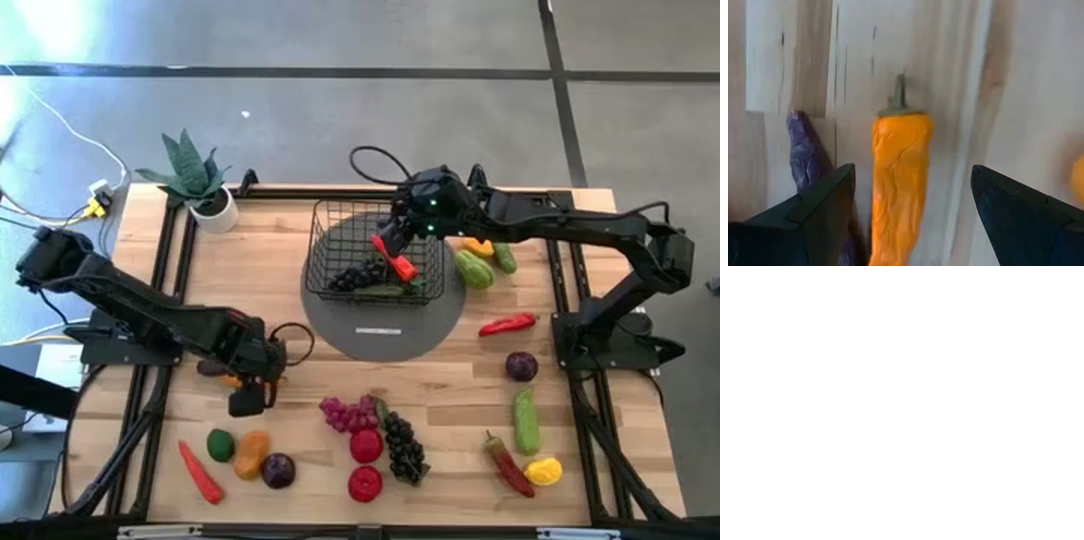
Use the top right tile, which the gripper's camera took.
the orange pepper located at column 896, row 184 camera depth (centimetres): 11.6
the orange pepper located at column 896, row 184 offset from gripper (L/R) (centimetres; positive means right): -1.0
